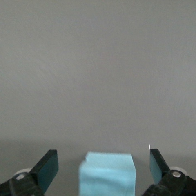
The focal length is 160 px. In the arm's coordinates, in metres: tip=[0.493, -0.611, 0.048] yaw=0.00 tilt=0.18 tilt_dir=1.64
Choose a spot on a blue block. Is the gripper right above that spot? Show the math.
Blue block: at (107, 173)
Going straight down, the gripper lands at: (107, 149)
Error right in the picture ≈ 0.001 m
Error up in the picture ≈ -0.023 m
Picture right, in the arm's axes = (cos(yaw), sin(yaw)) = (cos(0.00), sin(0.00)) = (1.000, 0.000)
Picture up, in the arm's axes = (-sin(yaw), cos(yaw)) = (0.000, 1.000)
Move = error right * picture right + error up * picture up = 0.001 * (1.000, 0.000) + (-0.023) * (0.000, 1.000) = (0.001, -0.023) m
Goal = tip + move = (0.493, -0.611) + (0.001, -0.023) = (0.494, -0.634) m
Length of the move = sqrt(0.001^2 + (-0.023)^2) = 0.023 m
Lined up (within 0.02 m)? 0.023 >= 0.02, so no
